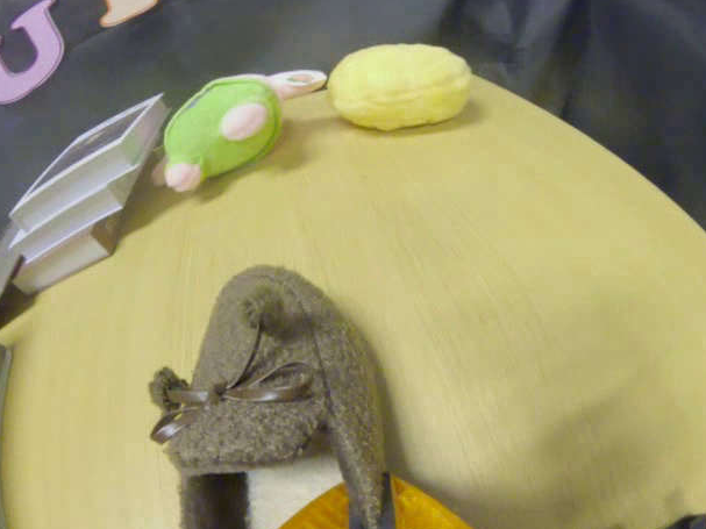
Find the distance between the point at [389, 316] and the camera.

Approximately 0.245 m.

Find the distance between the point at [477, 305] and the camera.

Approximately 0.237 m.

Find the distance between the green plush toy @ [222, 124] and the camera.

Approximately 0.345 m.

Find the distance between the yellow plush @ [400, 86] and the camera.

Approximately 0.358 m.

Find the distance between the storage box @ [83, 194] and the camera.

Approximately 0.331 m.

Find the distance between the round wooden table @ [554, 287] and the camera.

Approximately 0.235 m.

